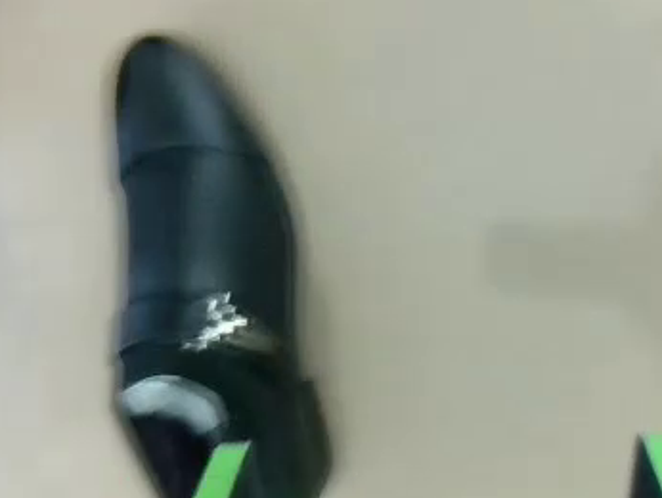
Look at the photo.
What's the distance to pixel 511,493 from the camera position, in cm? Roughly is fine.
It's 36 centimeters away.
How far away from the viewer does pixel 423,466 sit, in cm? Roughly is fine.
It's roughly 37 centimeters from the lens.
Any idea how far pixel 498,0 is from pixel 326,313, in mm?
~184 millimeters
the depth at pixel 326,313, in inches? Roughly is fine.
Roughly 15 inches from the viewpoint.
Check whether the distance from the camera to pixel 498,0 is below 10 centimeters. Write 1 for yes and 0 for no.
0
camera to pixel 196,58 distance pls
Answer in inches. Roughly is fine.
Estimated at 14 inches.
